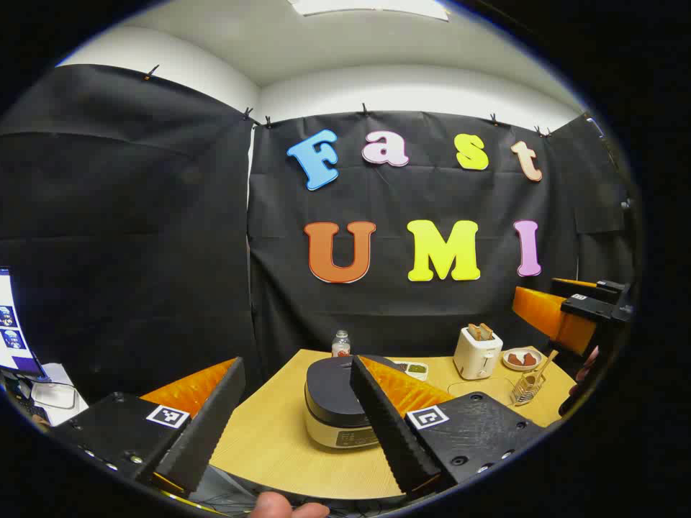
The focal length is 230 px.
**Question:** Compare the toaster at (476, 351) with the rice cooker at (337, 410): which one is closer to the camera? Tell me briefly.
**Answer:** The rice cooker is nearer.

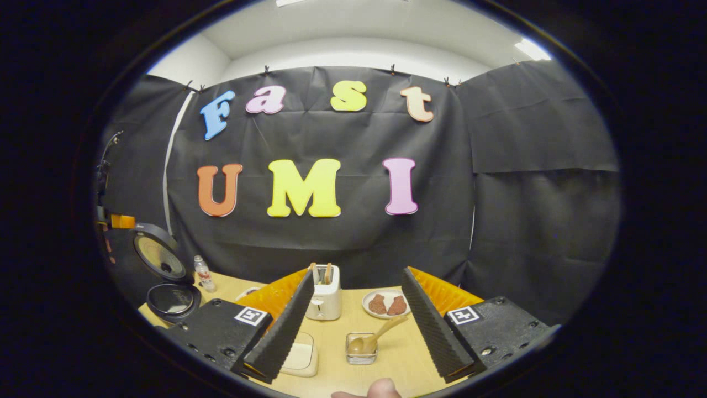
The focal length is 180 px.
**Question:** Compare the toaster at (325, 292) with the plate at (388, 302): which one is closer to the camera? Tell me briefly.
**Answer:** The toaster is nearer.

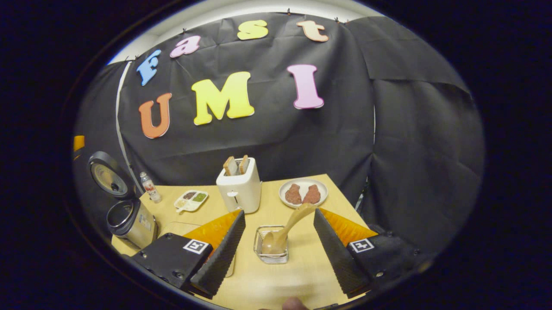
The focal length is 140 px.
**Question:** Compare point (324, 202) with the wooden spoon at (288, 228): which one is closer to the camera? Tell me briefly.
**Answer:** The wooden spoon at (288, 228) is nearer.

